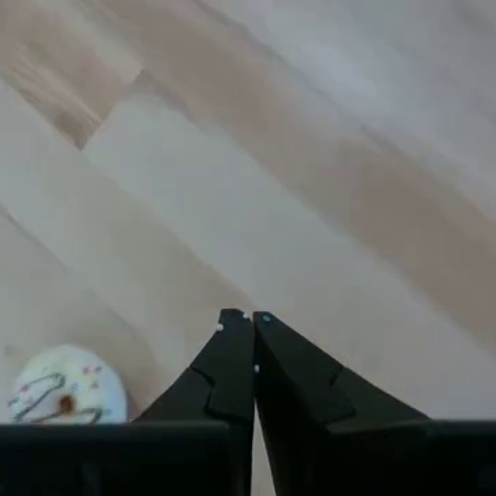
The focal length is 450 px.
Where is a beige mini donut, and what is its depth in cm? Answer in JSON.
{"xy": [66, 385], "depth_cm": 17.8}
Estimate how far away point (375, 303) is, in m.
0.165
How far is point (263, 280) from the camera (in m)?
0.175
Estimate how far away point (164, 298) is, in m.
0.185
